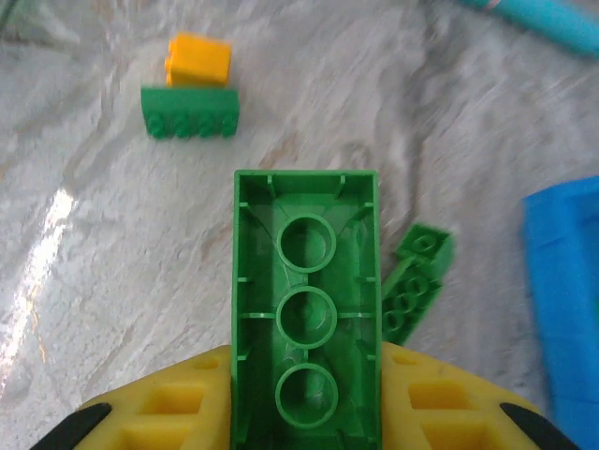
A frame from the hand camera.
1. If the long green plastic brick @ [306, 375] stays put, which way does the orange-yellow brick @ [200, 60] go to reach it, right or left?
right
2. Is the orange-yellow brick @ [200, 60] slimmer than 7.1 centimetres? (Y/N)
Y
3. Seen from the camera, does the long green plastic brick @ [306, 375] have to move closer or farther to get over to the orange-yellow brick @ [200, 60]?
farther
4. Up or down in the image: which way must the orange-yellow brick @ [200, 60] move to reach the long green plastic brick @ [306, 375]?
down
